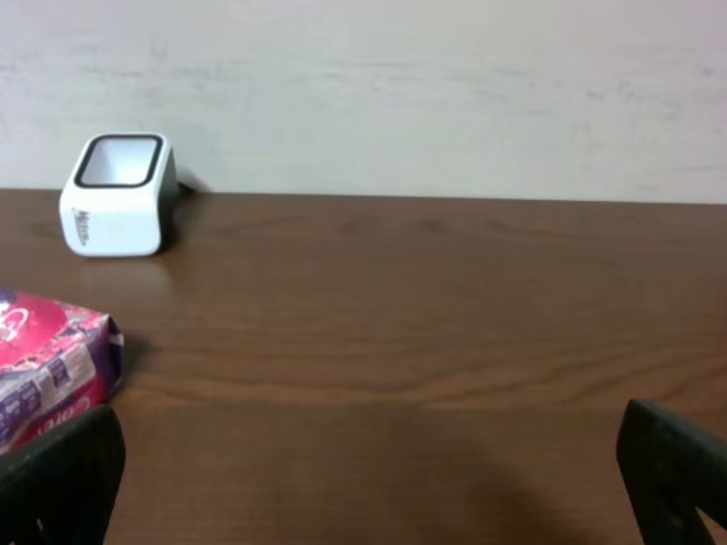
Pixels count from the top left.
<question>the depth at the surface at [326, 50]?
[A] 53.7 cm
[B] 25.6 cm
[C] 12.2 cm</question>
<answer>A</answer>
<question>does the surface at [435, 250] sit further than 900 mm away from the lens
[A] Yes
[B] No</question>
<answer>B</answer>
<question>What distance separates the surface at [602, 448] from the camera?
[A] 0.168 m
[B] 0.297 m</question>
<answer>B</answer>
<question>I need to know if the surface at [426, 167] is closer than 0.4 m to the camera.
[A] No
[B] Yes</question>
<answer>A</answer>
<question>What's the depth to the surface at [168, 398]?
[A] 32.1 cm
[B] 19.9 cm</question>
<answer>A</answer>
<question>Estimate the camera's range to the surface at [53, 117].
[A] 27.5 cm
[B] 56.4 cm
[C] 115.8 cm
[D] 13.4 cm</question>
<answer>B</answer>
